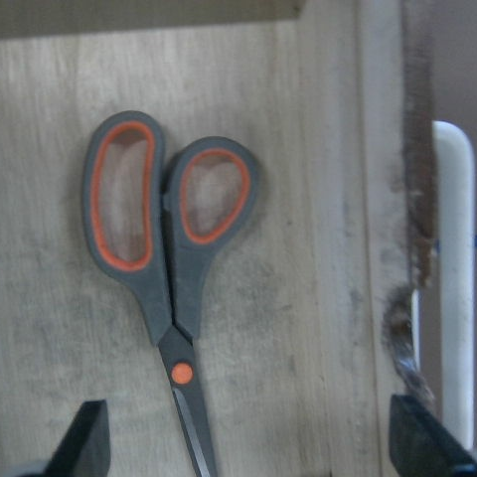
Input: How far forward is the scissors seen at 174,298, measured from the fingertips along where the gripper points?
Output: 0.060 m.
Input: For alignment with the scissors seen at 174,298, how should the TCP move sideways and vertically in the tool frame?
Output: Left: 0.030 m, then up: 0.024 m.
